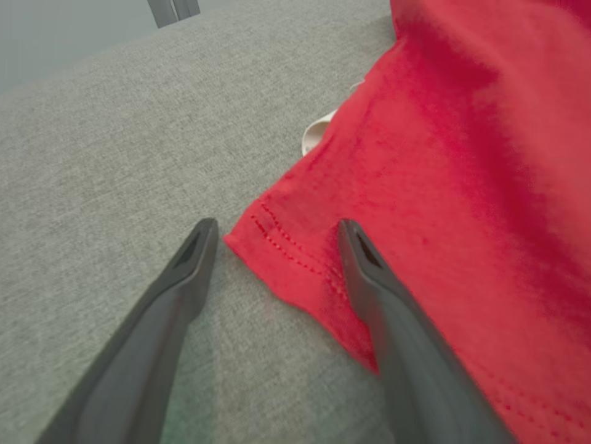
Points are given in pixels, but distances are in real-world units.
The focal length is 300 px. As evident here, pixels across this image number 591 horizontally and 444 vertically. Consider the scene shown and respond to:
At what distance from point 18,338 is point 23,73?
0.495 m

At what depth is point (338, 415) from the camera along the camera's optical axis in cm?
7.5

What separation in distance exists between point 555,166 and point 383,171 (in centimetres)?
5.2

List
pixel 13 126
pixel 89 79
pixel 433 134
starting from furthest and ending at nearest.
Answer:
pixel 89 79, pixel 13 126, pixel 433 134

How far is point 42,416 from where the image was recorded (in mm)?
73

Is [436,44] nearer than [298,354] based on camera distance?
No

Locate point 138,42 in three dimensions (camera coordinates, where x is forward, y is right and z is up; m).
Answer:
(0.188, -0.105, 0.121)

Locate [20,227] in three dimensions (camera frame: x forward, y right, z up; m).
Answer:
(0.104, -0.105, -0.002)

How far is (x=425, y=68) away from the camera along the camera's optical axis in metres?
0.137

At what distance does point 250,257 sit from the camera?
9.4 cm

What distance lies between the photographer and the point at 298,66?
0.151 meters

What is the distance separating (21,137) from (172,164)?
0.091 metres

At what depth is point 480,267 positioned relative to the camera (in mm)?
93

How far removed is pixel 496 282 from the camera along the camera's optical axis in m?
0.091

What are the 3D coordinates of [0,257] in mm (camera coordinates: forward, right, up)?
(97, -106, -13)

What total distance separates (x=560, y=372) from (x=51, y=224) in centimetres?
16.3

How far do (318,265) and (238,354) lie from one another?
34 mm

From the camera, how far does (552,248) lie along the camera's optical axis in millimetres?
91

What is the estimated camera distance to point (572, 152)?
105 mm

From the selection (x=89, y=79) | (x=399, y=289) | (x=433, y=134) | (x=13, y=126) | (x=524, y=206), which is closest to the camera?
(x=399, y=289)

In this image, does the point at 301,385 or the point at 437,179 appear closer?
the point at 301,385

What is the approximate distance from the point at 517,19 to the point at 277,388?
0.190 m

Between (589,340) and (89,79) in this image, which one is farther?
(89,79)
